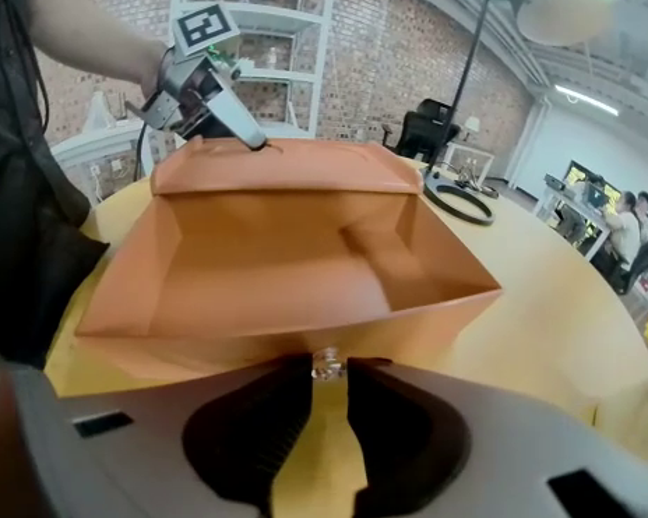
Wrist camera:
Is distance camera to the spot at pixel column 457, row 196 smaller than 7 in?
No.
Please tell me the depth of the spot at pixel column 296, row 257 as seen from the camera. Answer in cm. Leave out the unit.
18.0
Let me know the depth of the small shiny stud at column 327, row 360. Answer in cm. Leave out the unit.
10.5
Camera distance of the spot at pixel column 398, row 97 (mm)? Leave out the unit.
2002
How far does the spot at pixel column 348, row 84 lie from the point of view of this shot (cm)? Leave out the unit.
176.7
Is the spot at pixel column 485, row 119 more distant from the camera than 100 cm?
Yes.
